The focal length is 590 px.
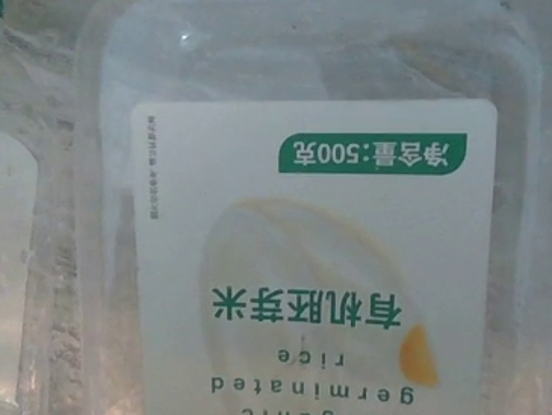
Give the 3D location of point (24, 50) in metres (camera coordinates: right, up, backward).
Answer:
(-0.066, 0.041, -0.162)

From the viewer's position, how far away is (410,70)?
145 mm

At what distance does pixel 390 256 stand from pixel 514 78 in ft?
0.168

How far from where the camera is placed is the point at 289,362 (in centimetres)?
14.5

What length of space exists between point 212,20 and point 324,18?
2.8 centimetres

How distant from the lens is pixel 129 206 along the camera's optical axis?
0.159 meters

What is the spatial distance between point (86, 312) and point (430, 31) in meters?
0.115

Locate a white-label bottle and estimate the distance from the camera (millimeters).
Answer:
[315,350], 144 millimeters

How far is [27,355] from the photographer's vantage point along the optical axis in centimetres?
16.6

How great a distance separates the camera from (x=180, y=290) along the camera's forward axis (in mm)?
152

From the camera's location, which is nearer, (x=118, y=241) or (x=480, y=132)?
(x=480, y=132)

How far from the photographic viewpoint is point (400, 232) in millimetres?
140

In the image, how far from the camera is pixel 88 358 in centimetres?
16.3

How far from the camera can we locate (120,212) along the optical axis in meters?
0.159

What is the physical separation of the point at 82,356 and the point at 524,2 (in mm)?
145

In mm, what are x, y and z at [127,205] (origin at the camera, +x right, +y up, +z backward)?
(-39, 0, -159)

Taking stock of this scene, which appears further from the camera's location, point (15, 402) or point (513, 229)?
point (15, 402)
